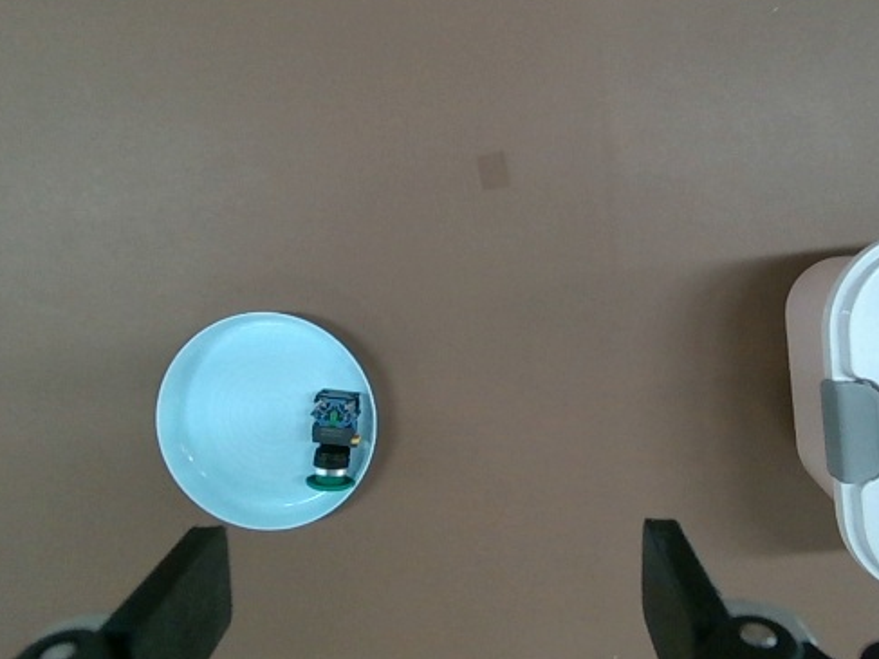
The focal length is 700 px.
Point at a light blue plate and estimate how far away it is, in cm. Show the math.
Position in the image: (239, 387)
Edges: (157, 421), (376, 421)
Size in pixels = 376 − 157 = 219 px
Physical size ≈ 18.3 cm
Distance from the camera = focal length × physical size / size in pixels = 700 × 18.3 / 219 = 58.5 cm
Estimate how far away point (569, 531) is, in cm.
59.5
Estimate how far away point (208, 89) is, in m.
0.580
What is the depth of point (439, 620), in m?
0.602
